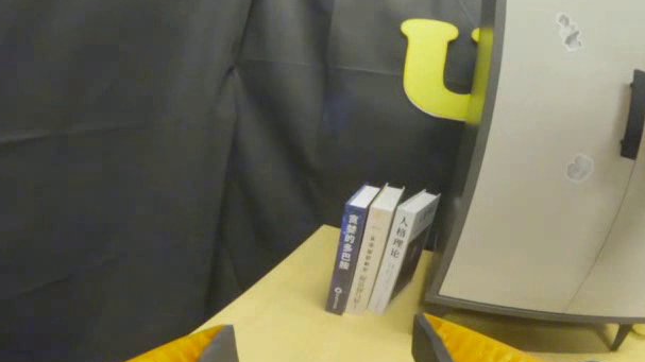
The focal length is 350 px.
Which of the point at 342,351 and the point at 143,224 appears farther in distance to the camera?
the point at 143,224

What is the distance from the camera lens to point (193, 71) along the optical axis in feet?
2.700

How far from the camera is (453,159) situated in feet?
3.125

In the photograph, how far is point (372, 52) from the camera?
0.951m

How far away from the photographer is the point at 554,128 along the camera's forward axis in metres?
0.416

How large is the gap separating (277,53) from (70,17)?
0.639m

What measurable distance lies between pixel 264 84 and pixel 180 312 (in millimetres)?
861

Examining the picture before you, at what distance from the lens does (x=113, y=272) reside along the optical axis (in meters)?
0.711

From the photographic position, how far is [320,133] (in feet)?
3.444

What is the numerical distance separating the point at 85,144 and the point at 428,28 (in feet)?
3.211

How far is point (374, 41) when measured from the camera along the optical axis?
94.3 cm

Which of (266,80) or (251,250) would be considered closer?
(266,80)

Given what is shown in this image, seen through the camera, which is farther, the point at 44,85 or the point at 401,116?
the point at 401,116

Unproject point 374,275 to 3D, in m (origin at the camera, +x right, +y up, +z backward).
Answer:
(0.102, -0.213, -0.642)

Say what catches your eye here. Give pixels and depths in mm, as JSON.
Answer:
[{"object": "cabinet", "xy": [578, 123], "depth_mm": 398}]

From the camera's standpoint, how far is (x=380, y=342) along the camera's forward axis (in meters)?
0.588

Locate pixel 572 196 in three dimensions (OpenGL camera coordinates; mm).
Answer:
(391, -36, -428)

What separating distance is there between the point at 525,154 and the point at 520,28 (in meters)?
0.219
